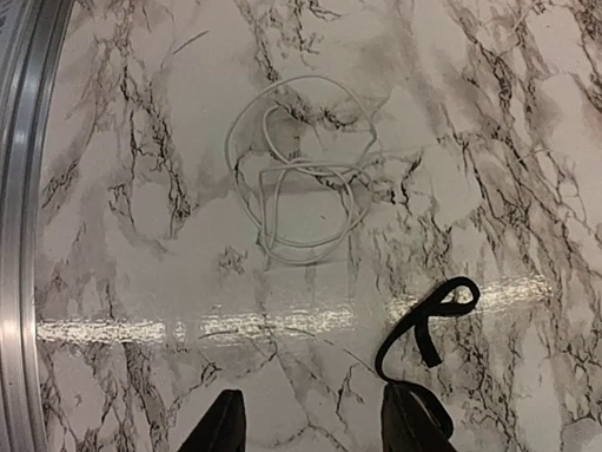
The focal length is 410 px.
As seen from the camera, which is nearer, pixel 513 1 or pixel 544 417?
pixel 544 417

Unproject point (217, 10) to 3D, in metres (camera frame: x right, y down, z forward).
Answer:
(-0.059, -0.147, 0.248)

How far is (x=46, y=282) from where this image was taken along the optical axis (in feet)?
0.751

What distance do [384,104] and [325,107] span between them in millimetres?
33

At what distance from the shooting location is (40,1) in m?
0.297

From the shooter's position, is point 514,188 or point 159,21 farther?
point 159,21

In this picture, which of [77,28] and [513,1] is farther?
[77,28]

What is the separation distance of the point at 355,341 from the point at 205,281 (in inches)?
3.29

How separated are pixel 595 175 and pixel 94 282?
29.8cm

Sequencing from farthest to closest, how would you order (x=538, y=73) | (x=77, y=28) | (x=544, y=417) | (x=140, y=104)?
(x=77, y=28) > (x=140, y=104) > (x=538, y=73) > (x=544, y=417)

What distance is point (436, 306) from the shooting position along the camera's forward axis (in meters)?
0.188

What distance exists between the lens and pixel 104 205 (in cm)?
23.1

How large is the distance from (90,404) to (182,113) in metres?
0.187

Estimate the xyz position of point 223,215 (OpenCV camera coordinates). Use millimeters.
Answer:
(-42, -6, 217)

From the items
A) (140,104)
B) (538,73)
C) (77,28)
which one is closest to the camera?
(538,73)

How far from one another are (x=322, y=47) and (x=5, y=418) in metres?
0.337

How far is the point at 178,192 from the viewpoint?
224 millimetres

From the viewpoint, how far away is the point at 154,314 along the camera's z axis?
212 mm

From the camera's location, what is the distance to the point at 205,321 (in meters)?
0.207

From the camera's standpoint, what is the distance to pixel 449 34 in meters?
0.216

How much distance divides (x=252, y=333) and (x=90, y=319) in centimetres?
10.3

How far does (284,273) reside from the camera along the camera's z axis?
0.673 feet

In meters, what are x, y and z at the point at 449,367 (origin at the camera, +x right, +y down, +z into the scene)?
(0.072, 0.070, 0.182)
